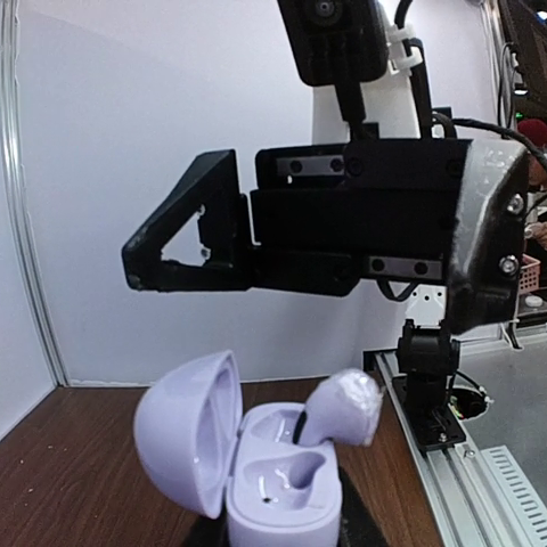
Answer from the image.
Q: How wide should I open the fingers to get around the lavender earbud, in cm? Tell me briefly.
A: Something like 1.6 centimetres.
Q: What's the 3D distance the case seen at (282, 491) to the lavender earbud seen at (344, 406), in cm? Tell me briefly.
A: Straight line: 2.2 centimetres.
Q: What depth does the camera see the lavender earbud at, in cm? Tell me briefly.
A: That's 7.5 centimetres.
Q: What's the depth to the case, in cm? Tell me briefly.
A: 6.7 centimetres from the camera.
